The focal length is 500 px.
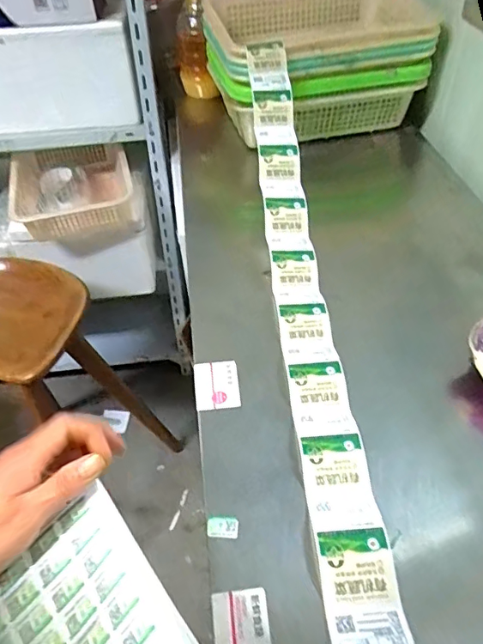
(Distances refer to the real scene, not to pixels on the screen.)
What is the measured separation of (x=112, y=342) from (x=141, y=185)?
2.175ft

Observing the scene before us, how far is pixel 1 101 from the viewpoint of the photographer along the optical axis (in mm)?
1098

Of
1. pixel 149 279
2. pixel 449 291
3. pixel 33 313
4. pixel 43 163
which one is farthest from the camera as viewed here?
pixel 149 279

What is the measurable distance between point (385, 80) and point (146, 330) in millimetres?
1148

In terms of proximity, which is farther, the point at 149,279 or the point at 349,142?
the point at 149,279

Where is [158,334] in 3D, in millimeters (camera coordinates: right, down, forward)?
(-282, 42, 1694)

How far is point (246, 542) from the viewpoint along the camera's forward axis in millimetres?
417

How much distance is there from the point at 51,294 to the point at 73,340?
2.169ft

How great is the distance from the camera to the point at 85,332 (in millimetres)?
1740

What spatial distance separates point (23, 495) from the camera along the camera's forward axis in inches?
13.35

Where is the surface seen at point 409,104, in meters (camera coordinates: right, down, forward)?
(0.287, -0.371, 0.852)

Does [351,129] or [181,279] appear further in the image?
[181,279]

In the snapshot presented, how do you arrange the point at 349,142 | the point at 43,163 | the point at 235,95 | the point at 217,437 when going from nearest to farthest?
1. the point at 217,437
2. the point at 235,95
3. the point at 349,142
4. the point at 43,163

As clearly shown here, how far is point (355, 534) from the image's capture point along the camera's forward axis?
1.342ft

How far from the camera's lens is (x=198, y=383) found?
53.0 centimetres

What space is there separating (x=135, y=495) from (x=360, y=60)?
1266mm

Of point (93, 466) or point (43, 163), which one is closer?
point (93, 466)

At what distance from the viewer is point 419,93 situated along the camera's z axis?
86.2 cm

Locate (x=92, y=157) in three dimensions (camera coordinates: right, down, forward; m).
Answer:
(-0.372, -0.409, 1.240)

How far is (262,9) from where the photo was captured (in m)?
0.875

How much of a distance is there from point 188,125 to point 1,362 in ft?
2.070

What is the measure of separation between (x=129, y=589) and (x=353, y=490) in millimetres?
211

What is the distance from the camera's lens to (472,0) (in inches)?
28.77
